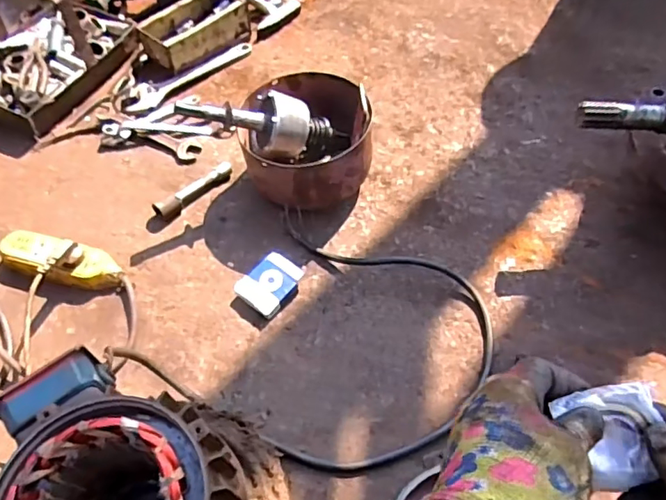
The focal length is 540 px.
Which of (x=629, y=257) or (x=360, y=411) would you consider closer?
(x=360, y=411)

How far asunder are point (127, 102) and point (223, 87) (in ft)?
0.589

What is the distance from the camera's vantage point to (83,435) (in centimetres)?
44.6

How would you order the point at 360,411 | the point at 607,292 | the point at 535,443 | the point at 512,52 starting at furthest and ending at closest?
the point at 512,52, the point at 607,292, the point at 360,411, the point at 535,443

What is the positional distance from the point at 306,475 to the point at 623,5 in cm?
114.7

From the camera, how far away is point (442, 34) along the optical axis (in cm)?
111.6

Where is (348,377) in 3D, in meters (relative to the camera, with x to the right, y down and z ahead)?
(0.021, 0.171, 0.718)

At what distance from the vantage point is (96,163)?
92.4 centimetres

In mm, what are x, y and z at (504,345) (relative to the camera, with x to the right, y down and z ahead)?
(237, 132, 744)

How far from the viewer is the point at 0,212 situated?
0.872 meters

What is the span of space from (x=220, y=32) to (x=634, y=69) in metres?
0.801

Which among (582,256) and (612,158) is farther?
(612,158)

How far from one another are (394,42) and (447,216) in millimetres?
447

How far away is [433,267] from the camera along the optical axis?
2.649 feet

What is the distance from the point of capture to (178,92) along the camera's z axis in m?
1.015

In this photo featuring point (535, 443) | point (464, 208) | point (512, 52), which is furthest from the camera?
point (512, 52)

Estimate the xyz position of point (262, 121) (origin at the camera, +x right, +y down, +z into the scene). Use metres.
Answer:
(-0.105, -0.192, 0.805)

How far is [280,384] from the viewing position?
2.341 feet

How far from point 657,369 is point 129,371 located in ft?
2.335

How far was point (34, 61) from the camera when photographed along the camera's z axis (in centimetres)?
99.8

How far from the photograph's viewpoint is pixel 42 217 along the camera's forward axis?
86.4 centimetres

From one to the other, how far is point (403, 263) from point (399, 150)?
0.233 m

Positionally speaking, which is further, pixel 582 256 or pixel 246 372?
pixel 582 256
